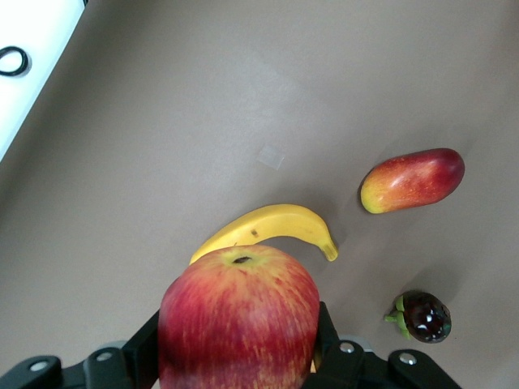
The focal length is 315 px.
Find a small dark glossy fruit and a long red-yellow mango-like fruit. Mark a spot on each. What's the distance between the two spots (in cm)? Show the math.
Small dark glossy fruit: at (423, 316), depth ≈ 38.4 cm
Long red-yellow mango-like fruit: at (413, 179), depth ≈ 35.0 cm
Offset across the image ≈ 16.9 cm
Depth offset = 38.4 − 35.0 = 3.4 cm
Total distance = √(offset across the image² + depth offset²) = √(16.9² + 3.4²) = 17.2 cm
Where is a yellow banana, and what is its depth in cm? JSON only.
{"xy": [268, 230], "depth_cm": 37.3}
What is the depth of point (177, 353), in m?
0.114
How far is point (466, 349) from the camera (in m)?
0.434
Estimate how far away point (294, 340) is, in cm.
11.6
